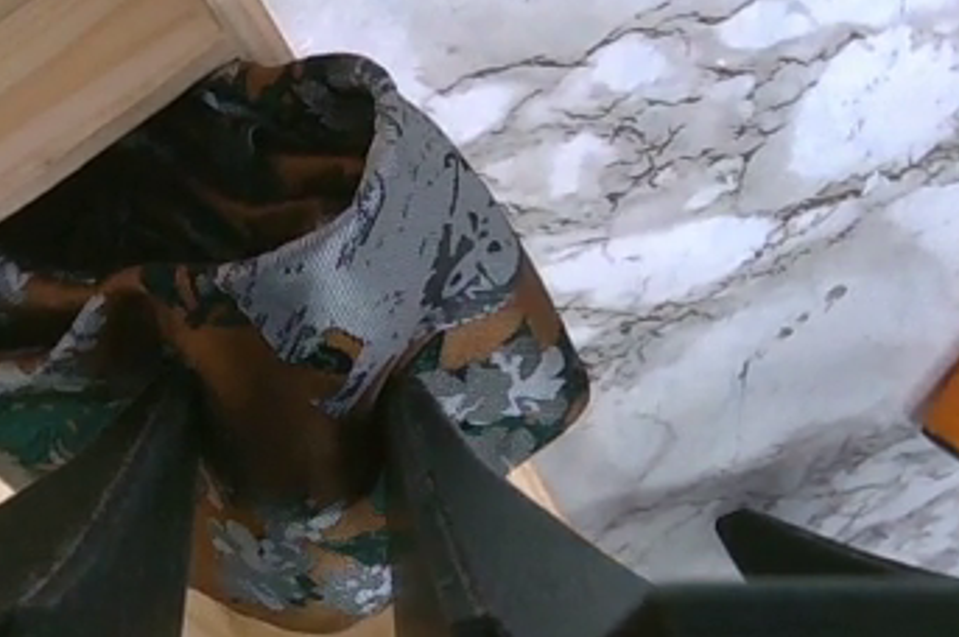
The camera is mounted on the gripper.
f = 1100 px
Q: Where along the depth axis is the fabric seen at (x=258, y=202), counting from the camera (inches)? Number only.
A: 5.9
